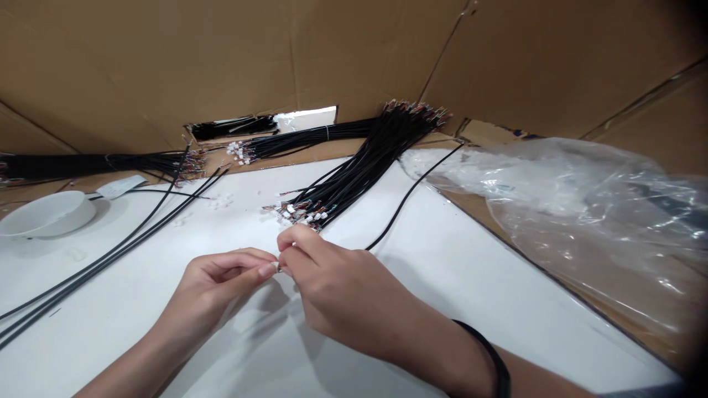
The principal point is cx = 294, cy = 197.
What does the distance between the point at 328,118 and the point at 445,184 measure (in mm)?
509

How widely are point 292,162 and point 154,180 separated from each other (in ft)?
1.064

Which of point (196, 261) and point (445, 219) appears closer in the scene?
point (196, 261)

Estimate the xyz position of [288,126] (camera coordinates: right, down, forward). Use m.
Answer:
(-0.020, -0.312, 0.577)

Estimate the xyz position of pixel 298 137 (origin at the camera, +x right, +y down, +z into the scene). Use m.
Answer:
(0.008, -0.202, 0.439)

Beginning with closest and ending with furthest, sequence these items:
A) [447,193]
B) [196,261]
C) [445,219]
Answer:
[196,261]
[445,219]
[447,193]

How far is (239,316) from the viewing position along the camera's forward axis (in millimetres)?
194

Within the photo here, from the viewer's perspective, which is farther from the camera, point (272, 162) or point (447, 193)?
point (272, 162)

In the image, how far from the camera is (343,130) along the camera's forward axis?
1.474 feet

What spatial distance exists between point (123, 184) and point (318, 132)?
0.480 meters

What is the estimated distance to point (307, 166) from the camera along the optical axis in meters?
0.398

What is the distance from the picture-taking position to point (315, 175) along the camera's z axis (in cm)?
37.5

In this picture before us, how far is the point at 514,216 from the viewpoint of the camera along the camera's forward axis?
0.223 meters

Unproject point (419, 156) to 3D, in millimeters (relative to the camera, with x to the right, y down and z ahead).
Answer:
(258, -115, 363)

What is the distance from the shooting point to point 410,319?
10.7 cm

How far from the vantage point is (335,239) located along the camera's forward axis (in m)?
0.256

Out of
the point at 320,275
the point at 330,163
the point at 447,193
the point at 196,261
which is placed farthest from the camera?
the point at 330,163

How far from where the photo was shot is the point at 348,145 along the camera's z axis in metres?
0.449

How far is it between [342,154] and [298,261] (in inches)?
14.46

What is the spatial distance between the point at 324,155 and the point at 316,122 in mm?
285

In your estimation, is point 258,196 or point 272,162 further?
point 272,162

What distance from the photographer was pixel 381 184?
1.097 feet

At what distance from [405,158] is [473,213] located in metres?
0.181
